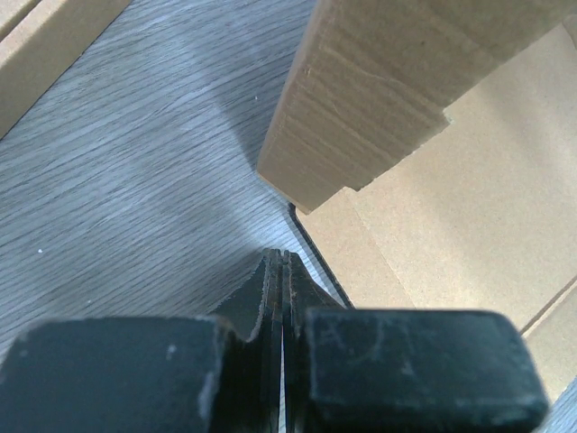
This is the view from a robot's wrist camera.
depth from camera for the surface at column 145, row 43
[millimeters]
I'd say 149 mm.
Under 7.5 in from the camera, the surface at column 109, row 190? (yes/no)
Yes
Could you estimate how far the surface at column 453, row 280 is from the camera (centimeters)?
17.7 cm or so.
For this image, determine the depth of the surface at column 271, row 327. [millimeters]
Approximately 78 mm.
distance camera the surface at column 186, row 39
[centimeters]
The depth is 15.4 cm.
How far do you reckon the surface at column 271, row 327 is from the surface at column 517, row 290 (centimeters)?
I get 16.7 cm.
